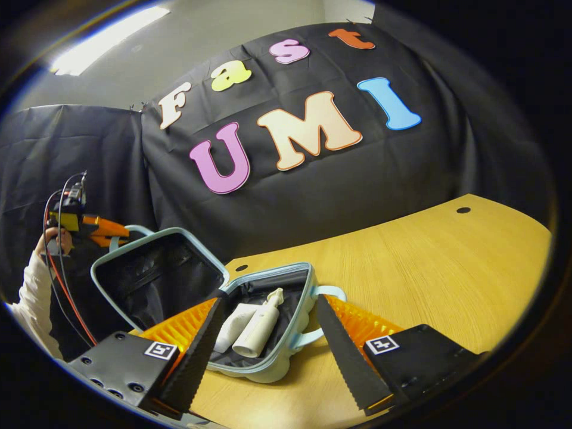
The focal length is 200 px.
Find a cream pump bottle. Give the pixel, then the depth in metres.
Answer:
[259, 328], 0.276 metres

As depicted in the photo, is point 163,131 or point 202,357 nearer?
point 202,357

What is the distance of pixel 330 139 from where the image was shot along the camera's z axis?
28.94 inches

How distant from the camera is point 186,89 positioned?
873mm

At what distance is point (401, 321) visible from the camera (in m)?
0.215

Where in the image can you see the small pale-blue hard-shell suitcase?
(268, 366)

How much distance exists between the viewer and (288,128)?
0.776m

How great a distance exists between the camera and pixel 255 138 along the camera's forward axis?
81.6 cm

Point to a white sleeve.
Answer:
[33, 292]

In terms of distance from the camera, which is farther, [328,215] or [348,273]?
[328,215]

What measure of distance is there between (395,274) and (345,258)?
0.202 metres

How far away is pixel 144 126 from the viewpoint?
937mm

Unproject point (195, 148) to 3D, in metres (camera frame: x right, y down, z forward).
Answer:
(-0.466, -0.400, 0.875)

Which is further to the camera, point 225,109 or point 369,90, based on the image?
point 225,109

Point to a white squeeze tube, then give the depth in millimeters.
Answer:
[235,325], 313 millimeters

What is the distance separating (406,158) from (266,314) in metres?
0.800

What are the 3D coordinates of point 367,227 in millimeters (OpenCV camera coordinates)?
(348, 62, 757)

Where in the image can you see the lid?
(155,277)

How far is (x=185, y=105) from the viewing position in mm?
881

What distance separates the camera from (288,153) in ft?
2.595

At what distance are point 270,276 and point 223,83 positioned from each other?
1138 millimetres

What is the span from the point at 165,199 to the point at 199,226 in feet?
1.000
